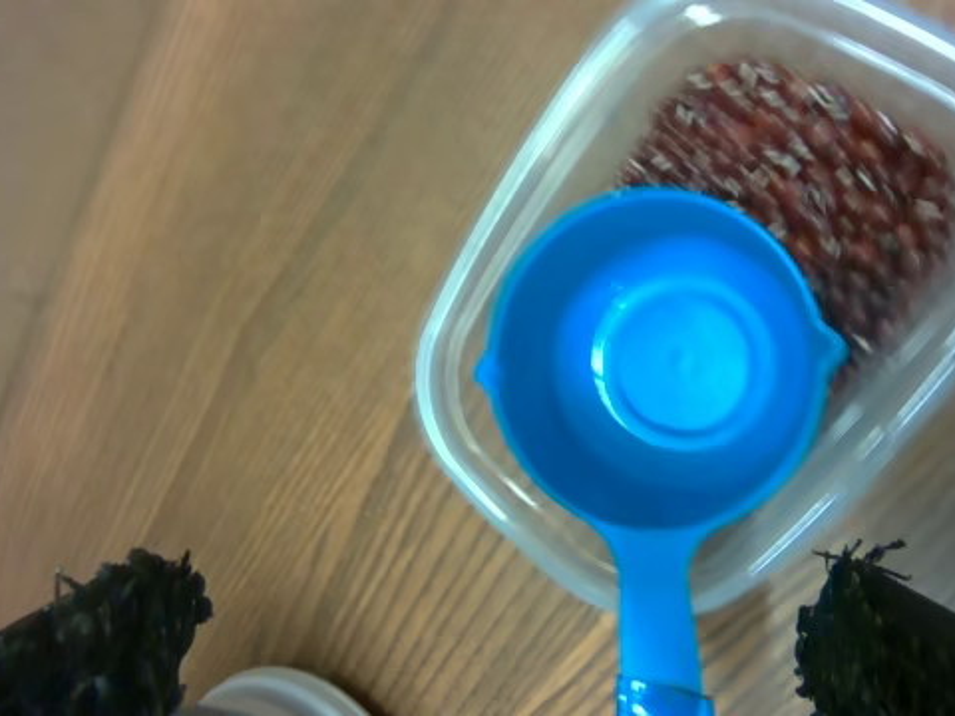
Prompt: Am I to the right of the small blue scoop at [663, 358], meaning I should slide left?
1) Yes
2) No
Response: 2

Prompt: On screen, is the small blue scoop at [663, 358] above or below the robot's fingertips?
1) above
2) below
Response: 1

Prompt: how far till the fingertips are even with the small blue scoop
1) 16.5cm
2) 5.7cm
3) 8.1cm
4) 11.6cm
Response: 4

